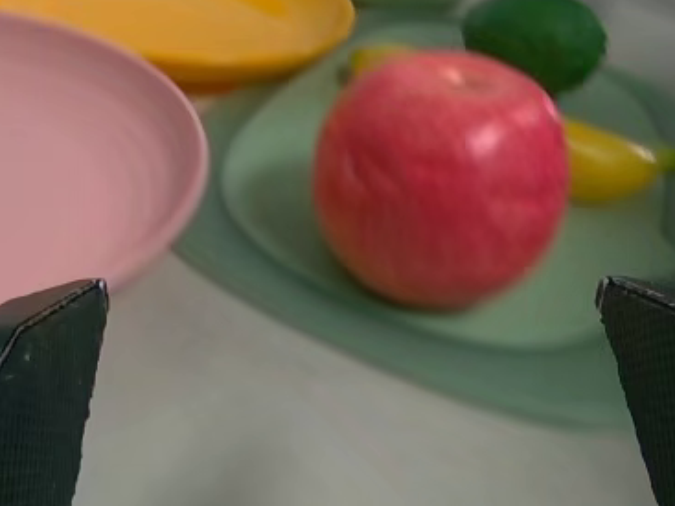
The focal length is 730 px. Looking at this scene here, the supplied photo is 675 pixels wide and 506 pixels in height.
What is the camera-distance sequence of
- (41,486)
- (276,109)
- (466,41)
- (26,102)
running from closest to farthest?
(41,486) < (26,102) < (276,109) < (466,41)

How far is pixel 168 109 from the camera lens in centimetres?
25.4

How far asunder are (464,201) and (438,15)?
0.296 metres

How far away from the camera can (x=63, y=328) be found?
8.4cm

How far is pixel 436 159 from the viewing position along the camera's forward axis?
0.190m

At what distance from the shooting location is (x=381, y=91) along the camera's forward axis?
20.1 centimetres

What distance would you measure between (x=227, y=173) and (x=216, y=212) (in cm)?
2.3

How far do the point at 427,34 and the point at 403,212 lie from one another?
25.5 centimetres

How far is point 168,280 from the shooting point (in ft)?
0.704

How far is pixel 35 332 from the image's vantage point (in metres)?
0.077

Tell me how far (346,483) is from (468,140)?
92mm

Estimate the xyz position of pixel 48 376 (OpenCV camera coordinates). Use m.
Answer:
(-0.032, 0.014, 0.079)

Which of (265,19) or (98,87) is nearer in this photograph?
(98,87)

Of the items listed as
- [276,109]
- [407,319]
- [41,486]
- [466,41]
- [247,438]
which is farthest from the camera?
[466,41]

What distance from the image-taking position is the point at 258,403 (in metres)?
0.187

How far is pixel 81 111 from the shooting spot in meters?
0.263

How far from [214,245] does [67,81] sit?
0.336 ft

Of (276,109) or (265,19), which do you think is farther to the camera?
(265,19)

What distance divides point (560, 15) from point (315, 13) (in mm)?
124

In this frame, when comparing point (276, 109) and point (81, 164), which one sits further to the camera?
point (276, 109)

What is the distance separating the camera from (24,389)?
7.3 cm

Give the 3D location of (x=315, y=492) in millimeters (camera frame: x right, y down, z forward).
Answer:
(-5, 56, 170)

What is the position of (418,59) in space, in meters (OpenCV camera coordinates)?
(0.024, -0.057, 0.214)
